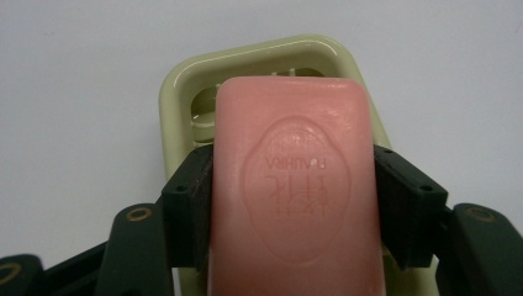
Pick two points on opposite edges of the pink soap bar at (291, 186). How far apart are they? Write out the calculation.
Real span ≈ 4.6 cm
Opposite edges: (214, 186), (374, 186)
Span in the image = 374 − 214 = 160 px
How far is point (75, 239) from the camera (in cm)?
12.2
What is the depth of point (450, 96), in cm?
14.2
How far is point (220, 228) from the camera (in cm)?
7.4
